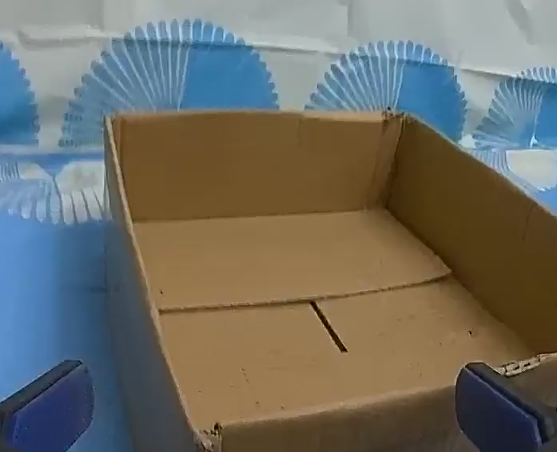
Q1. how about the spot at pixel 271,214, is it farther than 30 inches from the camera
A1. nope

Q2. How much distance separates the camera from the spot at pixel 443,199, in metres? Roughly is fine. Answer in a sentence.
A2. Measured from the camera, the spot at pixel 443,199 is 0.51 metres away.

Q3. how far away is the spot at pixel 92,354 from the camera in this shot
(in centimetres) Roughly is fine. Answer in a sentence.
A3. In camera coordinates, the spot at pixel 92,354 has a depth of 41 centimetres.

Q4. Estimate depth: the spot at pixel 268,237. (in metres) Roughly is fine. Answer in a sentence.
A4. From the lens, the spot at pixel 268,237 is about 0.53 metres away.

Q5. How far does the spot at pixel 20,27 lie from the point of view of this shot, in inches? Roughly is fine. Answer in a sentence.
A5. The distance between the lens and the spot at pixel 20,27 is 24 inches.

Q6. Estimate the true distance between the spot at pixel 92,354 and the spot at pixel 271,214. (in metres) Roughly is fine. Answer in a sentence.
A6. Between the spot at pixel 92,354 and the spot at pixel 271,214, the distance is 0.23 metres.

